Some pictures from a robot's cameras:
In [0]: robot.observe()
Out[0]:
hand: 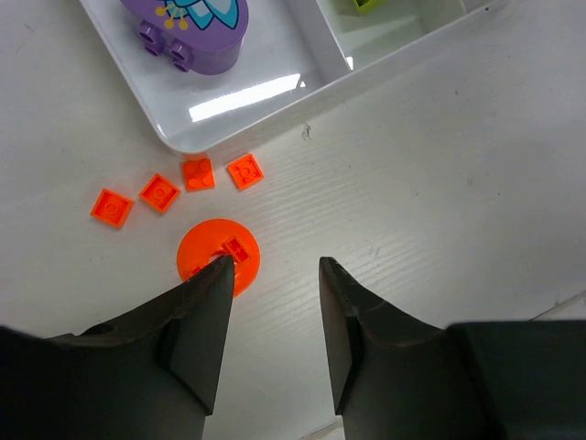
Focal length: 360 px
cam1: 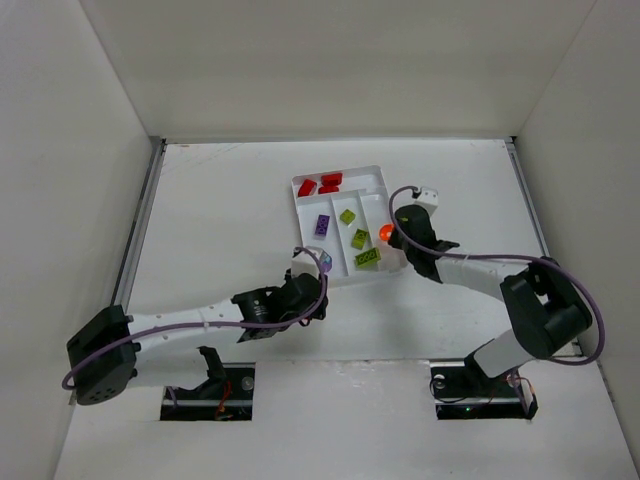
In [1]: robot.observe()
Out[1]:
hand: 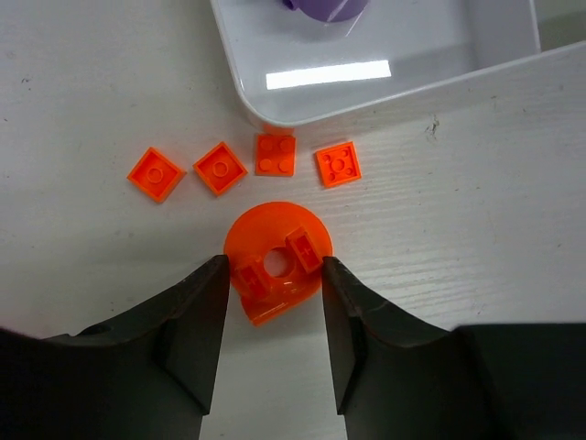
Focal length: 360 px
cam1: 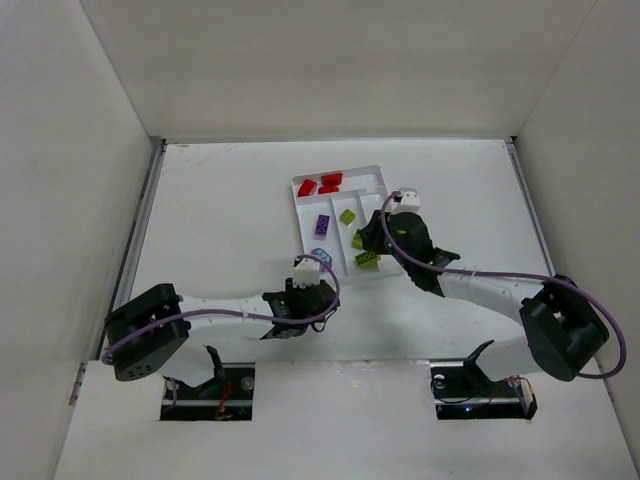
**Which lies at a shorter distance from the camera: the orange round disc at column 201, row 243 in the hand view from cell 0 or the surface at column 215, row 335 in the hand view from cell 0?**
That's the surface at column 215, row 335 in the hand view from cell 0.

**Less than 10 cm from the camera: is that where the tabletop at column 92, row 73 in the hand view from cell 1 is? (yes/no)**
no

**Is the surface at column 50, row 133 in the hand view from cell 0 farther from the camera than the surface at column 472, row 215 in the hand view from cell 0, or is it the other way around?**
That would be the surface at column 472, row 215 in the hand view from cell 0.

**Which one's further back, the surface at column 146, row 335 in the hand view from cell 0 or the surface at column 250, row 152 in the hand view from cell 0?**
Looks like the surface at column 250, row 152 in the hand view from cell 0.

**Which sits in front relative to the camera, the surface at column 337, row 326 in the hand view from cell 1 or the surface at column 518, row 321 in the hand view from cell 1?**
Pretty sure it's the surface at column 337, row 326 in the hand view from cell 1.

